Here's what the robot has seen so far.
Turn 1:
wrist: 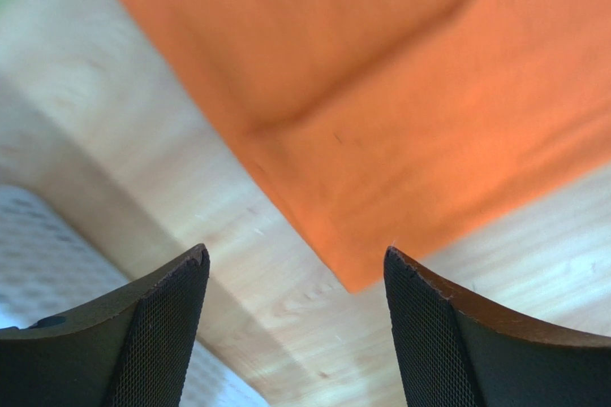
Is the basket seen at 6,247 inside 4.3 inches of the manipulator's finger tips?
Nope
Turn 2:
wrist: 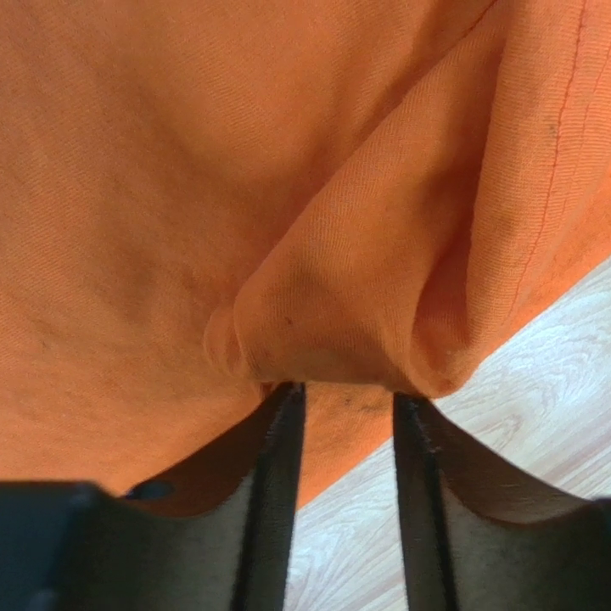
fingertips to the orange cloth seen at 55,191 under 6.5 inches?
Yep
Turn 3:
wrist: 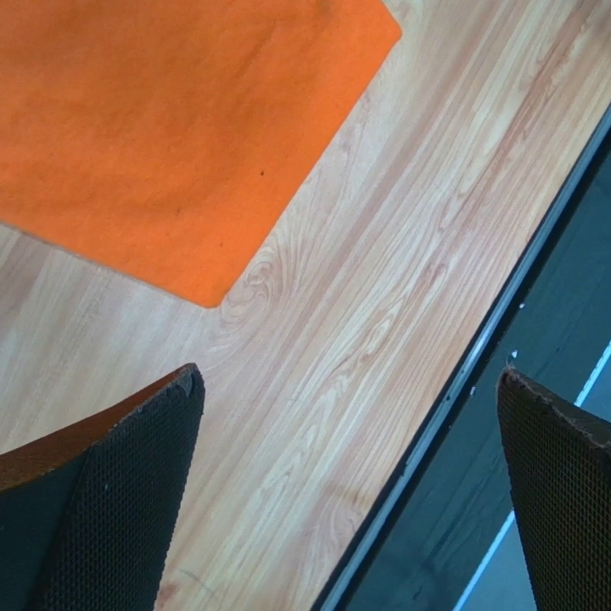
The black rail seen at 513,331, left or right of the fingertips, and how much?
Right 4.7 inches
